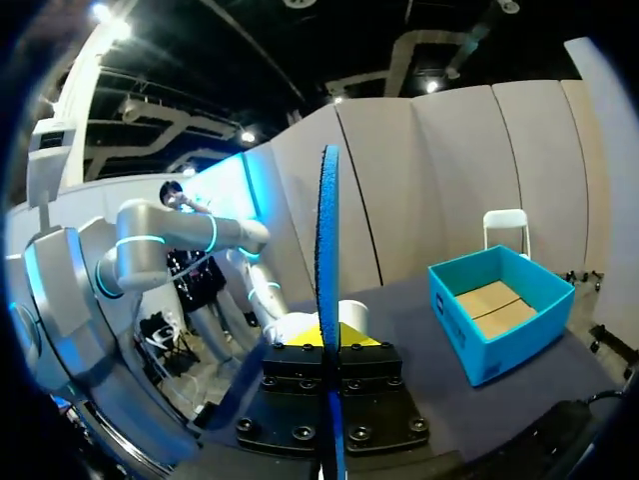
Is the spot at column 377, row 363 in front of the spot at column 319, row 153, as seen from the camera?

yes

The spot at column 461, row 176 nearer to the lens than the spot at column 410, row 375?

no

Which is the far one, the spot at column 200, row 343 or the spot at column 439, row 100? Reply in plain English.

The spot at column 200, row 343 lies farther out.

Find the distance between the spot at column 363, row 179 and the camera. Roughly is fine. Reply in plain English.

Approximately 5 feet.

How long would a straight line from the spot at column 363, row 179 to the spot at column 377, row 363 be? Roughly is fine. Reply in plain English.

Somewhere around 5 feet.

